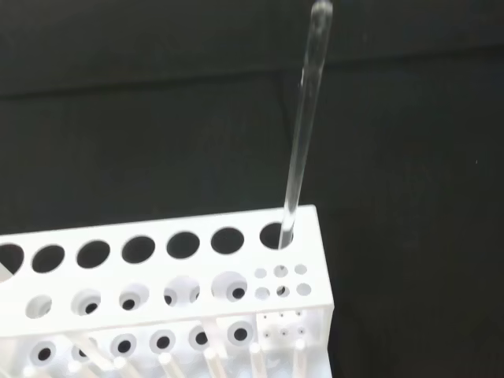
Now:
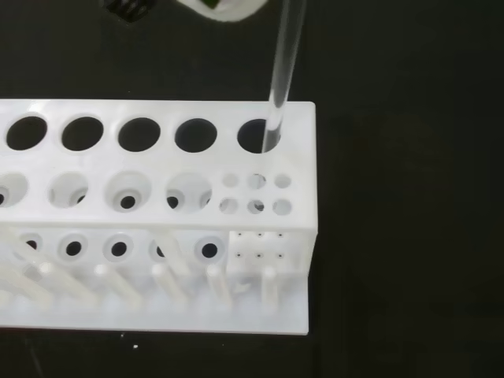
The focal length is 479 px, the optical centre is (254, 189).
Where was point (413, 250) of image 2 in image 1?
[410, 314]
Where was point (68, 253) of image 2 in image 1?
[119, 350]
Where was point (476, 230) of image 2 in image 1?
[457, 291]
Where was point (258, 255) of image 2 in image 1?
[283, 333]
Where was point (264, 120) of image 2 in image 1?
[279, 224]
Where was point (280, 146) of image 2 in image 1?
[294, 241]
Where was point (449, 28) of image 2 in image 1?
[407, 128]
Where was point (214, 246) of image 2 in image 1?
[244, 330]
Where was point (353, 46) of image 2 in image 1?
[334, 151]
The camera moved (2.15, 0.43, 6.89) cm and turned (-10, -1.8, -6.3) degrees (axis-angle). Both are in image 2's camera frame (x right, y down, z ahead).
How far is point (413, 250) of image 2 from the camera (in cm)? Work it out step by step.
In image 1: (410, 314)
Lens distortion: small
Corrected for the turn = (410, 314) rotated by (10, 1.8, 6.3) degrees = (412, 245)
Parallax in y = 245 − 250 = -5 px, too small to triangulate
Depth by eye ≈ 29.9 cm
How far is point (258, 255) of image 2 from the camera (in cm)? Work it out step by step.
In image 1: (283, 333)
Lens distortion: small
Corrected for the turn = (283, 333) rotated by (10, 1.8, 6.3) degrees = (286, 249)
Parallax in x = 286 − 258 = 28 px
Pixels from centre = 286 − 254 = 32 px
Depth = (focal length × move right − pixels from centre × move ahead) / parallax = (479 × 2.15 − 32 × 6.89) / 28 = (1029.85 − 220.48) / 28 = 809.37 / 28 = 28.9 cm
